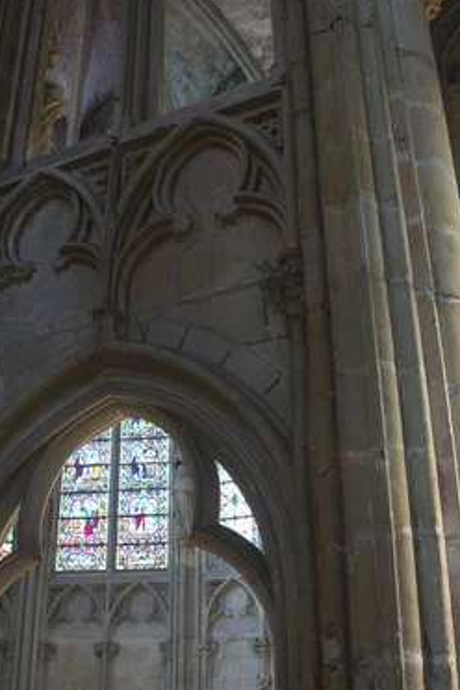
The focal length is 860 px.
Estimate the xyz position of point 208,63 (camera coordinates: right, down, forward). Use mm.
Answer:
(-366, -4778, 15195)

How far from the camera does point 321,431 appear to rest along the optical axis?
426 centimetres

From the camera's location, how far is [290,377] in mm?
5120

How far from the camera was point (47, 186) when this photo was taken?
23.2 feet

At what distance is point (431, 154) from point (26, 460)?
3.48 metres

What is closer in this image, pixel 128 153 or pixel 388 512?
pixel 388 512

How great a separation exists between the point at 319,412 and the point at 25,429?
2.76 meters

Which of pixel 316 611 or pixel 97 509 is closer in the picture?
pixel 316 611

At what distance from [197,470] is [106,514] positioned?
896cm

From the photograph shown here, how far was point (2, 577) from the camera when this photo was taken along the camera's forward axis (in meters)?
5.85

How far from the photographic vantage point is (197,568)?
13003mm

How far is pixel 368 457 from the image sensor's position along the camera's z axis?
403 centimetres

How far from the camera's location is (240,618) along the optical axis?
1265cm

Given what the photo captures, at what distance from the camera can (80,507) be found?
14289 mm

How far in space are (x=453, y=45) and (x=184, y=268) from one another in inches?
325

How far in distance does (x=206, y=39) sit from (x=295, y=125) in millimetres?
10202

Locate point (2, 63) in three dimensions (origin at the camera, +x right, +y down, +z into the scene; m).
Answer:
(-2.15, -2.64, 8.38)

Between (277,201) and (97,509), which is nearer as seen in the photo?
(277,201)

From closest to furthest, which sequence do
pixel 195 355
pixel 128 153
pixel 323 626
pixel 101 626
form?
pixel 323 626 < pixel 195 355 < pixel 128 153 < pixel 101 626

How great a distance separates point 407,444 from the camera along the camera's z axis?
411 centimetres

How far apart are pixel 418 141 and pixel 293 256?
3.17ft

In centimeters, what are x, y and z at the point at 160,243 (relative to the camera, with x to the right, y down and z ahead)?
(-51, -74, 641)

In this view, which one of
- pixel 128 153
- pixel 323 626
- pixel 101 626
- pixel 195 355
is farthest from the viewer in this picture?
pixel 101 626
